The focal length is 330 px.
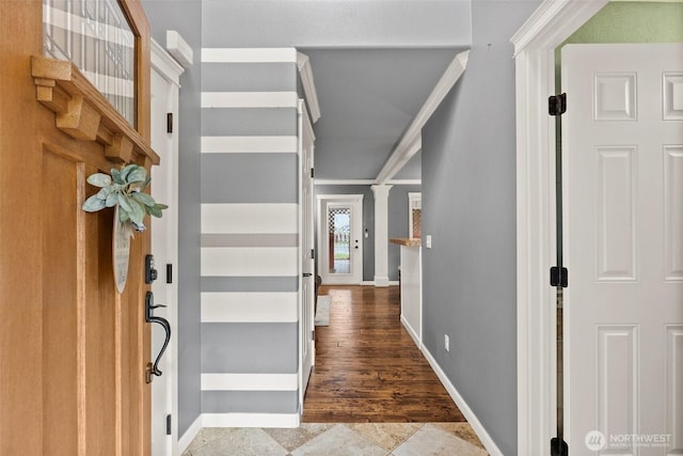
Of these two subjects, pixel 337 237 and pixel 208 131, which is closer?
pixel 208 131

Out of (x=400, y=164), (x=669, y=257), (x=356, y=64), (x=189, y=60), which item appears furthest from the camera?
(x=400, y=164)

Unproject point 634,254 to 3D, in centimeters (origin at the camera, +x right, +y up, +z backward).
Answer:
(128, -12, -142)

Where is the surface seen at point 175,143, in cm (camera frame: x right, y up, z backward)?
(-91, 46, -179)

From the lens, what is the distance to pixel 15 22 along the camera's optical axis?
18.8 inches

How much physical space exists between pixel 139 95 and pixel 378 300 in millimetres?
5469

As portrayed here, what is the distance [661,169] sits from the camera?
4.64 feet

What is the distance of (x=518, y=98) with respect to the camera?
1.56m

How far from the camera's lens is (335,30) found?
2.11m

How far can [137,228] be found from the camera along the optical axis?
2.44ft

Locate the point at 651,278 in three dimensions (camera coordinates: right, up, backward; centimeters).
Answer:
(135, -22, -142)

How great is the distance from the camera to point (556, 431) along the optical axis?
4.90 ft

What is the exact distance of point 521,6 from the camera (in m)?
1.57

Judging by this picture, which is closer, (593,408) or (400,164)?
(593,408)

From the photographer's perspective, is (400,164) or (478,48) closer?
(478,48)

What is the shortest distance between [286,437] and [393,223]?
623 cm

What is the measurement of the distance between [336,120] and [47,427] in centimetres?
331

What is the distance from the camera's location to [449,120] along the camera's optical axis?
2.56 m

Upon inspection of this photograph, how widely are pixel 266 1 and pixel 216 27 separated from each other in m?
0.36

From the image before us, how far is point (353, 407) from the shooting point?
231 cm

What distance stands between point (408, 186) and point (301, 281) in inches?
239

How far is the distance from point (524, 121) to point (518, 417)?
141 cm

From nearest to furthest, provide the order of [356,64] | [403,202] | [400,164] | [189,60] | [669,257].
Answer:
[669,257] < [189,60] < [356,64] < [400,164] < [403,202]
